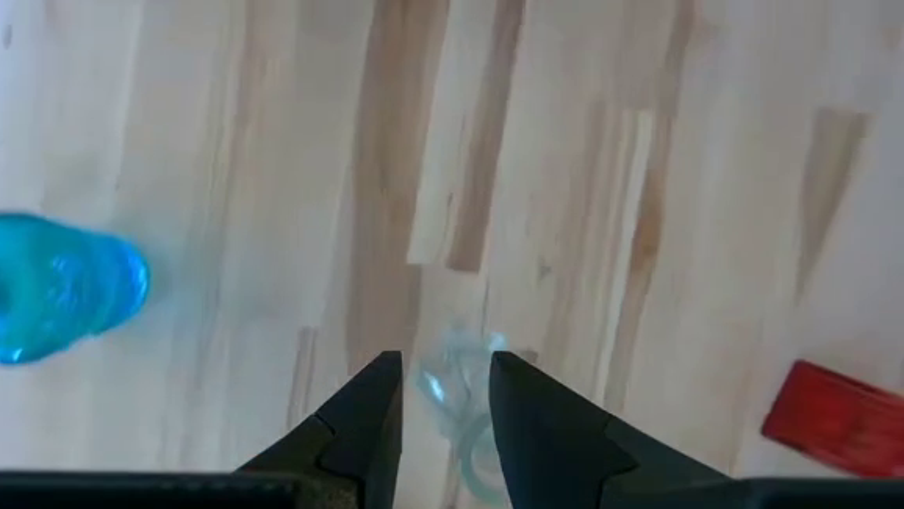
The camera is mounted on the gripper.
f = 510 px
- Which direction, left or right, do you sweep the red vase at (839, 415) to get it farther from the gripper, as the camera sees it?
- right
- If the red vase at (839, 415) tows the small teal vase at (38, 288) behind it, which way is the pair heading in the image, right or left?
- right
